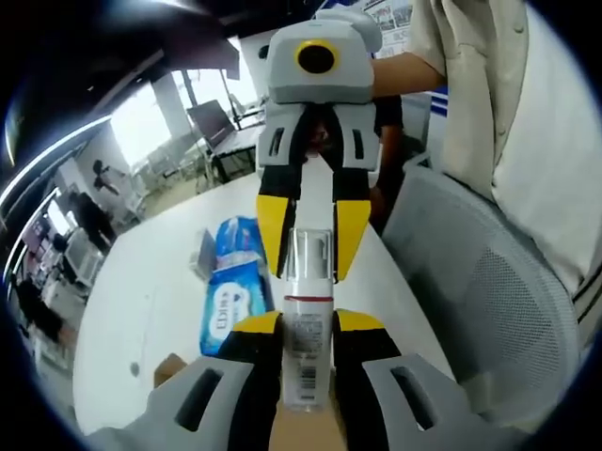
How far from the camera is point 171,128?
139.70 inches

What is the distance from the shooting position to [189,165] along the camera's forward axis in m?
2.107

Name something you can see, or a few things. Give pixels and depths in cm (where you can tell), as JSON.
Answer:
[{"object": "small clear bottle", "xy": [308, 329]}, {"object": "blue wipes pack", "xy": [231, 282], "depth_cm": 33.2}]

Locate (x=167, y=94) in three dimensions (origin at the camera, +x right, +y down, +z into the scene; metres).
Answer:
(-3.301, -3.052, 3.031)

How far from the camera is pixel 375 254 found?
0.349m

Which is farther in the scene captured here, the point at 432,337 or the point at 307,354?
the point at 432,337

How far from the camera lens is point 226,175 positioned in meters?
0.981

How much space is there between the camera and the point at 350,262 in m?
0.110

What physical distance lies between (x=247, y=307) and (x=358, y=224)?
252 millimetres

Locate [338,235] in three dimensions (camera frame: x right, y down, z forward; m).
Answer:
(0.017, 0.006, 0.111)

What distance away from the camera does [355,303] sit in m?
0.288

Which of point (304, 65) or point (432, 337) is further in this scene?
point (432, 337)

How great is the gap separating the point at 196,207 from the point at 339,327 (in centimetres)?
73.8

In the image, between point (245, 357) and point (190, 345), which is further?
point (190, 345)

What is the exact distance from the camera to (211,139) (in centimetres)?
72.9

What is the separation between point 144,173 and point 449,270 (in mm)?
5092

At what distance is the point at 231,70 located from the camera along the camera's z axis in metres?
1.161

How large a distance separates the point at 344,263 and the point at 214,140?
868 mm
